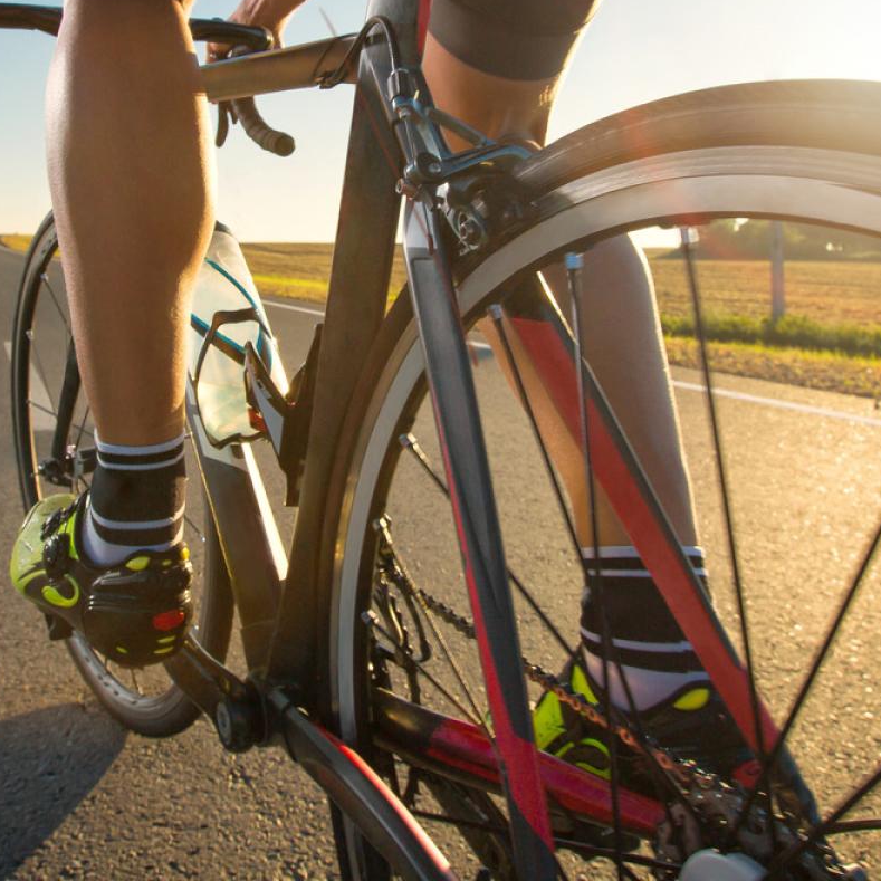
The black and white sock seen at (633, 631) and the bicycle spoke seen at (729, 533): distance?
15.3 cm
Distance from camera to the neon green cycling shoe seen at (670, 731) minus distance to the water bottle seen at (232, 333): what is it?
-27.2 cm
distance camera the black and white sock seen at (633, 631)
63.4 cm
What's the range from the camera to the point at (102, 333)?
72.2 cm
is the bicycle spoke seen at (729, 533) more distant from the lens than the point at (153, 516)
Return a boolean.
False
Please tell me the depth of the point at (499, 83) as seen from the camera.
80.4 cm
